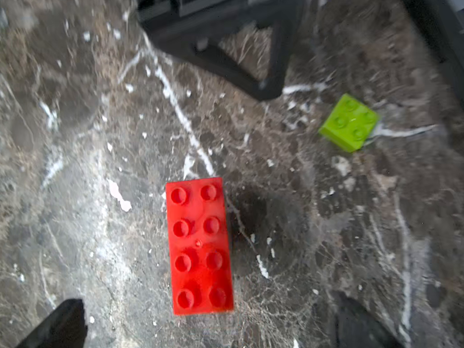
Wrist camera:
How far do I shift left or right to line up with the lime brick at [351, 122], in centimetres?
right: 11.4 cm
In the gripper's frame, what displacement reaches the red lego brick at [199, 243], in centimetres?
left: 0.4 cm, then down: 3.0 cm, then forward: 5.7 cm
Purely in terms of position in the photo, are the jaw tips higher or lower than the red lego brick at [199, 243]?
lower
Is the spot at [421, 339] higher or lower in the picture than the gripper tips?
lower
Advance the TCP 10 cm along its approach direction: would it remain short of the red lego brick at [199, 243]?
no
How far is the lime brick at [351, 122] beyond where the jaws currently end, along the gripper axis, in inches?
about 6.2 in
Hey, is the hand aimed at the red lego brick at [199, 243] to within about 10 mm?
no
